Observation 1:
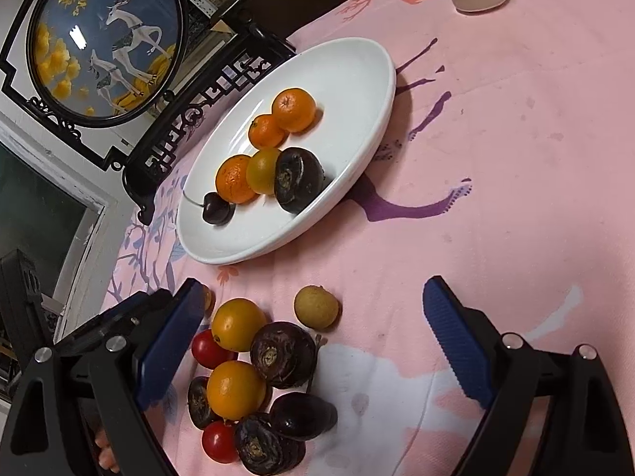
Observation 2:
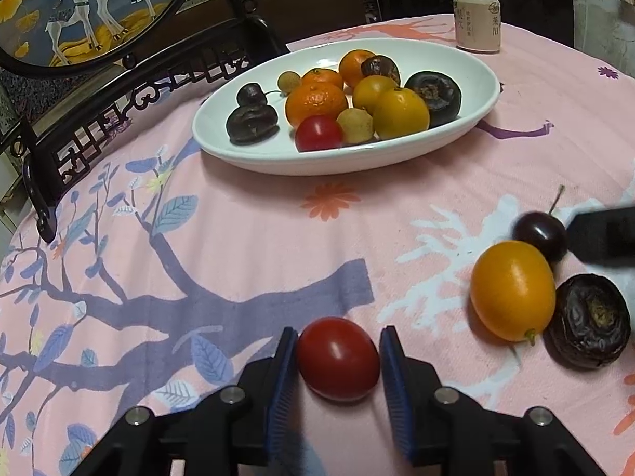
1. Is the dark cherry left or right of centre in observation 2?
right
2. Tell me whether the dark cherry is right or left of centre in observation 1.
left
